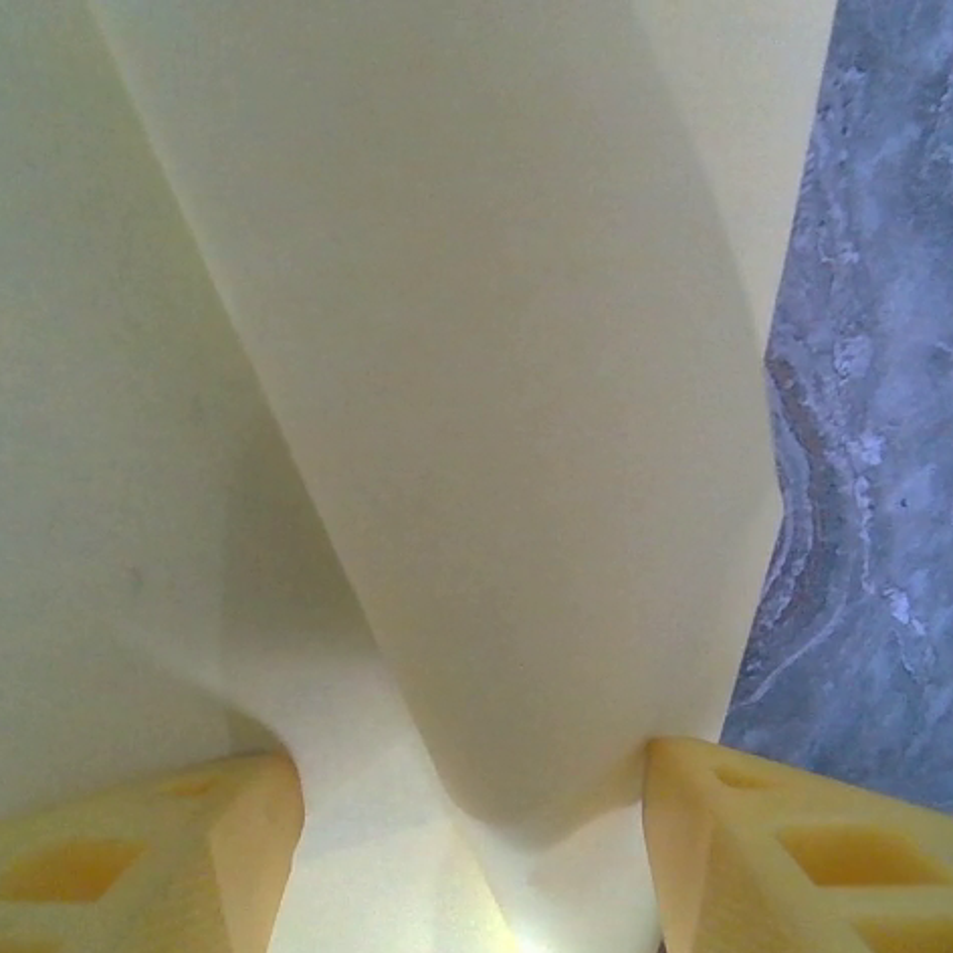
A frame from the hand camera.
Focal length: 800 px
Measure the sideways offset of the paper at column 495, row 404 from the jaws. Report lengths in cm. Answer: That's 0.4 centimeters right.
fingertips to the paper at column 495, row 404, forward component along the gripper's axis only in cm? Answer: Estimated 0.8 centimeters.
